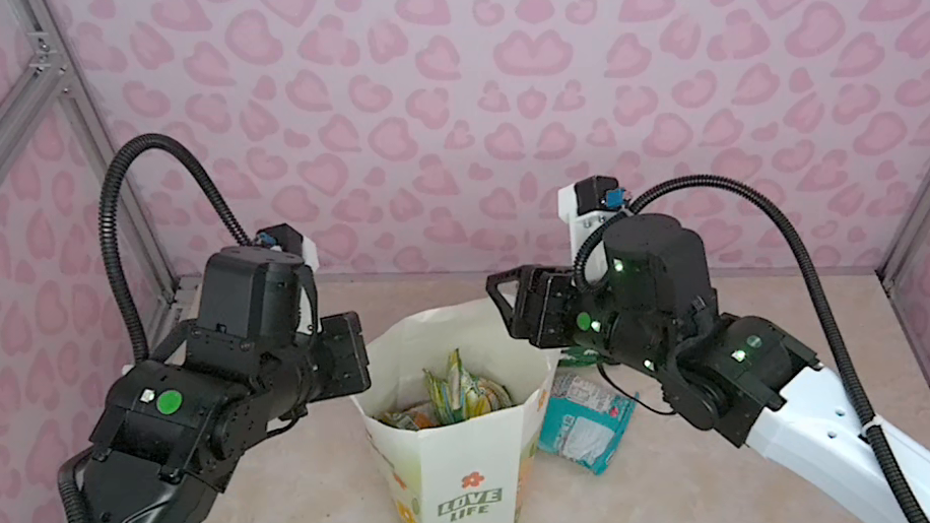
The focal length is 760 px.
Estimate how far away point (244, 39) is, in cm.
95.6
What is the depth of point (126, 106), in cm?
102.0
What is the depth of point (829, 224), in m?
1.21
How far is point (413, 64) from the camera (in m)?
0.99
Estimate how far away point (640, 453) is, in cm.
102.0
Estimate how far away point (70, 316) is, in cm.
101.1
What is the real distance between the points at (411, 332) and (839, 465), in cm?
47.3
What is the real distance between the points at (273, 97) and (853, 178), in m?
0.84
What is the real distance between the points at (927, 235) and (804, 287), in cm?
75.4
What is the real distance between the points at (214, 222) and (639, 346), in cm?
82.6
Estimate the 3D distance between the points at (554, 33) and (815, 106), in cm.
37.8
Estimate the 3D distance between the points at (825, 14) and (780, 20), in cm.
5.5
